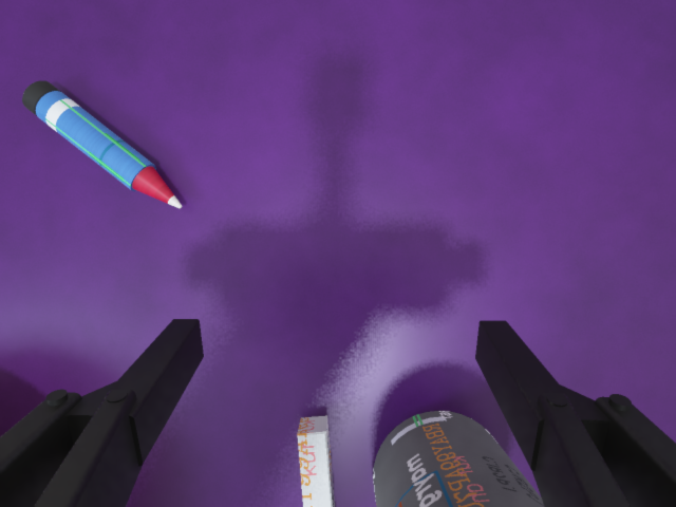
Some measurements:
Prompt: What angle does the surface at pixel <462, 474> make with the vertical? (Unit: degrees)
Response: 0°

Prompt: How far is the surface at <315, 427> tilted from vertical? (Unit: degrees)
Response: 1°

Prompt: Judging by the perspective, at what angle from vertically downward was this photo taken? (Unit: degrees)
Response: 1°

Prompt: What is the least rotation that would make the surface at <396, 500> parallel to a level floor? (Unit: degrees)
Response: 90°

